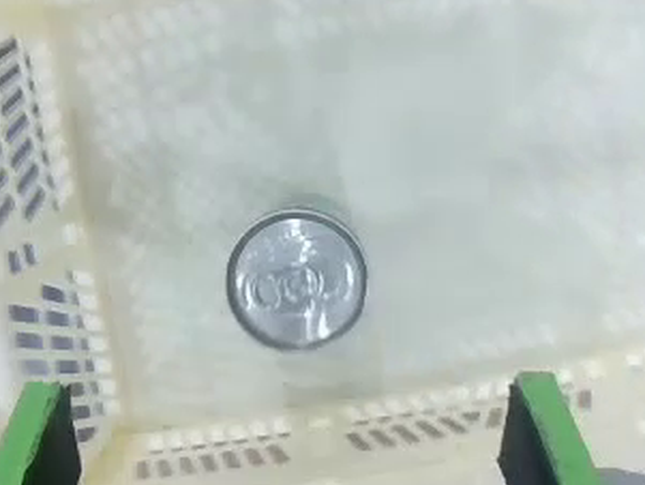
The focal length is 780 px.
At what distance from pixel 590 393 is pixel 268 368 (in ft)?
0.552

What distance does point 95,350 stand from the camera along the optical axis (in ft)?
1.279

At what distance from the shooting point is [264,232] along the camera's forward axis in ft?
0.898

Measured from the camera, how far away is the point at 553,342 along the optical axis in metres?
0.411

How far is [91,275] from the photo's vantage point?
0.392 m

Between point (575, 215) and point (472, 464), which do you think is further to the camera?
point (575, 215)

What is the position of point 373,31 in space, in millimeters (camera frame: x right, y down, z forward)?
(27, -106, 384)

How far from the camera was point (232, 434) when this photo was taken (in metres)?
0.408

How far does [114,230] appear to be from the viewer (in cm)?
40.2

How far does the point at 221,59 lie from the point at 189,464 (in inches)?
8.05

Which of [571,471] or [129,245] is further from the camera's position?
[129,245]

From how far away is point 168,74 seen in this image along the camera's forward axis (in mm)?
387

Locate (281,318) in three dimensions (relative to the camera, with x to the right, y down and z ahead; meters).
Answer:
(-0.014, 0.027, 0.277)

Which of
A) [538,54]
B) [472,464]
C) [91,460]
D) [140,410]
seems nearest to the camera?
[472,464]

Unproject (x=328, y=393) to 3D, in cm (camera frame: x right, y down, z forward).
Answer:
(0.4, 8.2, 41.6)

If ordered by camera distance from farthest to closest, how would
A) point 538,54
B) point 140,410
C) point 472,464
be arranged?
1. point 140,410
2. point 538,54
3. point 472,464

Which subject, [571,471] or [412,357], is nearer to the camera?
[571,471]

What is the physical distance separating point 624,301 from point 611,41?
0.458ft

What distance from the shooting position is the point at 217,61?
1.267ft

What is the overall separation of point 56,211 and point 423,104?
191 millimetres

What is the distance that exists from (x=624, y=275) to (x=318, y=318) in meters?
0.211

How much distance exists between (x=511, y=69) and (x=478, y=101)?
24 mm

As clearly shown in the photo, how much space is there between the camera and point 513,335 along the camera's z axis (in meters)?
0.411
